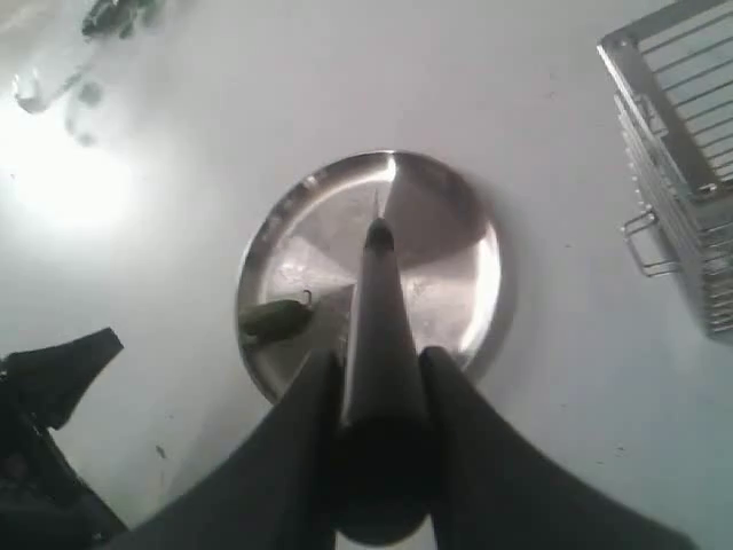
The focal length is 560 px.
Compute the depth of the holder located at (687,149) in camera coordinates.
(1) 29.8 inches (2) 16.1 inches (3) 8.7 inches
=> 3
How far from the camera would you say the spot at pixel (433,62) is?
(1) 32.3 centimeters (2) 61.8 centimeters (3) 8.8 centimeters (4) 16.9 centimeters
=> 2
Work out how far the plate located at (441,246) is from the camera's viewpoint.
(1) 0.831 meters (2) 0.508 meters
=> 2
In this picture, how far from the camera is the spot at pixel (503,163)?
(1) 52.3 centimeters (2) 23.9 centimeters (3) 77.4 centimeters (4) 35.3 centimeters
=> 1
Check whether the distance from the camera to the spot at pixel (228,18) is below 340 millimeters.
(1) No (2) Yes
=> 1
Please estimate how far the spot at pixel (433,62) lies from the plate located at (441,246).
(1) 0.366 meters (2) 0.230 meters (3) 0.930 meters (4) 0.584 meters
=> 2
